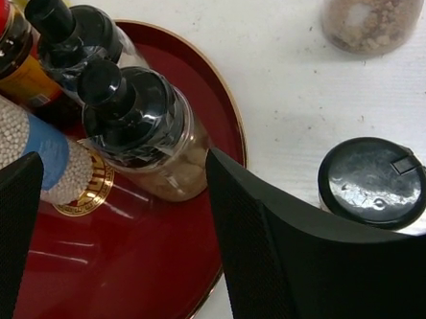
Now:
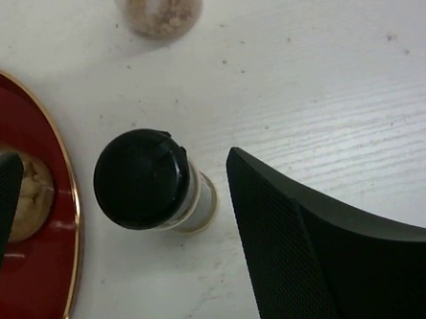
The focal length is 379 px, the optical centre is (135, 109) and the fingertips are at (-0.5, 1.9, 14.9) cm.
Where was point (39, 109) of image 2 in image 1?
[224, 91]
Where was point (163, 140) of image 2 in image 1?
[406, 155]
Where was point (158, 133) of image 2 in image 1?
[401, 147]
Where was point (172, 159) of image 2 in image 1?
[415, 175]
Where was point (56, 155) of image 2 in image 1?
[224, 135]
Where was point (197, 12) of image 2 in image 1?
[408, 35]
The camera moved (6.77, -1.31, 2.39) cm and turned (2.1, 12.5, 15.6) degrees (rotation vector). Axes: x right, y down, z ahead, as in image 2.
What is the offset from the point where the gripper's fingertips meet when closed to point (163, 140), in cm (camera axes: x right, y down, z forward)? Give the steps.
In image 1: (406, 155)
Lens distortion: small
With the camera's turn undone = (406, 155) rotated by (-2.1, -12.5, -15.6) degrees = (301, 107)
Disparity in x = 301 - 163 = 138 px
Pixels from centre = 301 - 135 = 166 px
Depth = (focal length * move right - pixels from centre * move ahead) / disparity = (379 * 6.77 - 166 * 2.39) / 138 = (2565.83 - 396.74) / 138 = 2169.09 / 138 = 15.7 cm
Right of the camera = (x - centre x) * depth / focal length = (163 - 135) * 15.7 / 379 = 1.2 cm
Down from the camera = (y - centre y) * depth / focal length = (140 - 109) * 15.7 / 379 = 1.3 cm
Offset = (right, down, depth) - fingertips = (1.2, 1.3, 15.7) - (-0.5, 1.9, 14.9) = (1.7, -0.6, 0.8) cm
Between the fingers? maybe
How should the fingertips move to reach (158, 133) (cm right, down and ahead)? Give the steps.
In image 1: (401, 147)
Lens distortion: small
With the camera's turn undone = (401, 147) rotated by (-2.1, -12.5, -15.6) degrees = (295, 101)
Disparity in x = 295 - 158 = 137 px
Pixels from centre = 295 - 135 = 160 px
Depth = (focal length * move right - pixels from centre * move ahead) / disparity = (379 * 6.77 - 160 * 2.39) / 137 = (2565.83 - 382.4) / 137 = 2183.43 / 137 = 15.9 cm
Right of the camera = (x - centre x) * depth / focal length = (158 - 135) * 15.9 / 379 = 1.0 cm
Down from the camera = (y - centre y) * depth / focal length = (133 - 109) * 15.9 / 379 = 1.0 cm
Offset = (right, down, depth) - fingertips = (1.0, 1.0, 15.9) - (-0.5, 1.9, 14.9) = (1.5, -0.9, 1.0) cm
Between the fingers? maybe
